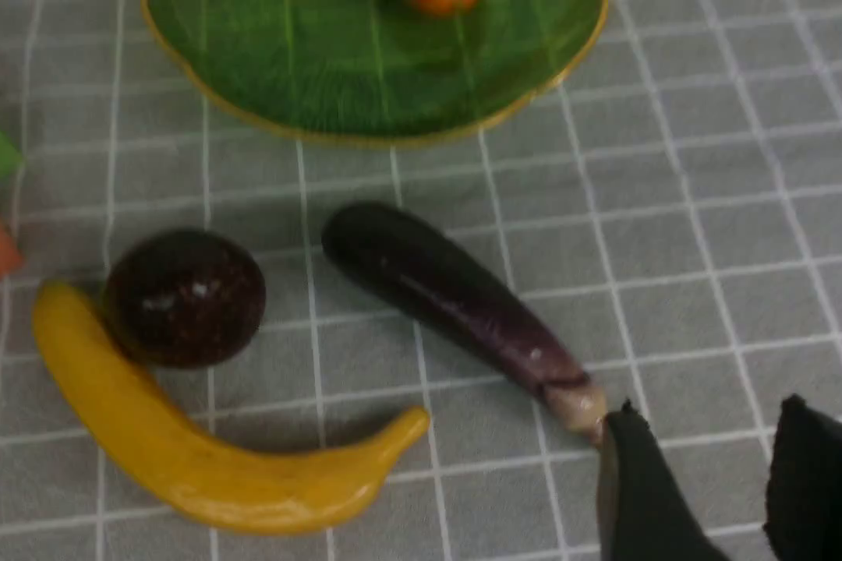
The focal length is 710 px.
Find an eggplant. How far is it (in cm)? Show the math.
Position in the image: (387, 250)
Endpoints: (334, 214), (605, 399)
Size in pixels = √((605 − 334)² + (399 − 214)²) = 328 px
True size ≈ 14.3 cm
Depth = focal length × true size ÷ size in pixels = 710 × 14.3 ÷ 328 = 31.0 cm
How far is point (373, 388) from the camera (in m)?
0.320
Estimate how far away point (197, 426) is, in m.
0.296
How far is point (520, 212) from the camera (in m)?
0.353
